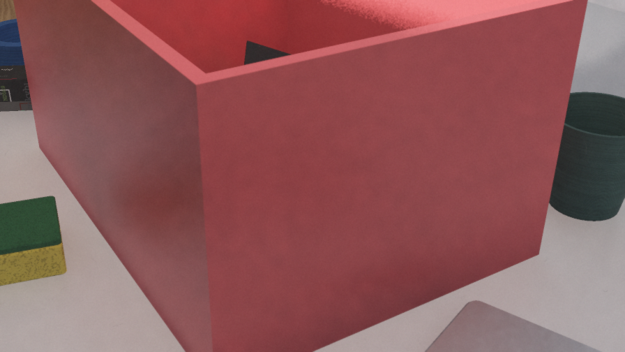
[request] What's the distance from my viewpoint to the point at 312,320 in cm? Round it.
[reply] about 55 cm
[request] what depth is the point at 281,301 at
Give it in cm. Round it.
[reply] about 52 cm
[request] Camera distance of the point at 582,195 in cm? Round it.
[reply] about 70 cm
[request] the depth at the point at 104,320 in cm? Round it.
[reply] about 59 cm
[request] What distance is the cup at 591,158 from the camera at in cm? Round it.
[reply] about 67 cm
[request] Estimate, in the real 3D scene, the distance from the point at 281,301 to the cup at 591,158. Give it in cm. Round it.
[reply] about 31 cm
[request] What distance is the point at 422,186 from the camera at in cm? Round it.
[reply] about 55 cm
